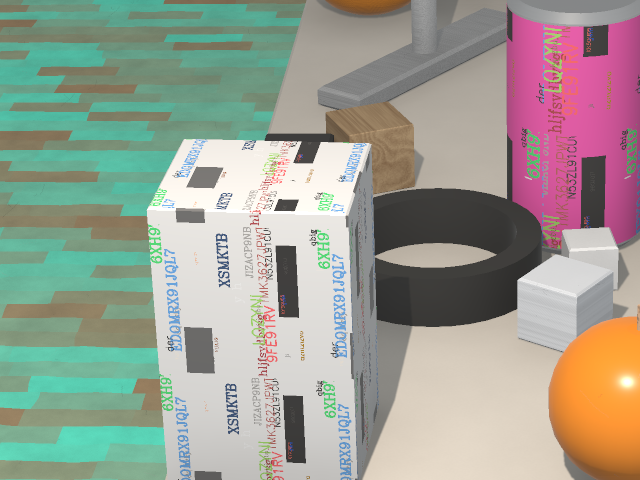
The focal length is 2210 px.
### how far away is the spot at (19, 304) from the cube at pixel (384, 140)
I'd say 1.54m.

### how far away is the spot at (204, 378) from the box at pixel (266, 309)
I'd say 0.04m.

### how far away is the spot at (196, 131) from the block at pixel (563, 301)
I'd say 2.14m.

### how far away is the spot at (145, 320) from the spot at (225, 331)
I'd say 1.72m.

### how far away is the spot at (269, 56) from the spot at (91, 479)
I'd say 1.21m.

